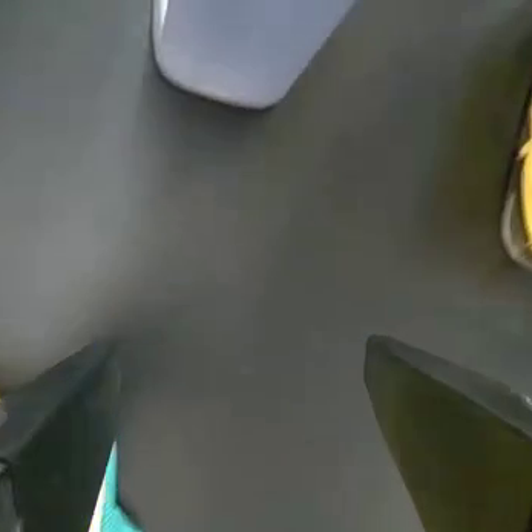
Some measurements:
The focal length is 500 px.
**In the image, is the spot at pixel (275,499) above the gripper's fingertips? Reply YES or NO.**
NO.

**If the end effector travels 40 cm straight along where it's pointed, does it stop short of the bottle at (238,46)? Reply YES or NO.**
NO.

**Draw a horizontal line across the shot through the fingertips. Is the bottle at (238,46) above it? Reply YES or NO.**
YES.

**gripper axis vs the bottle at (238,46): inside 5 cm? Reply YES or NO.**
NO.

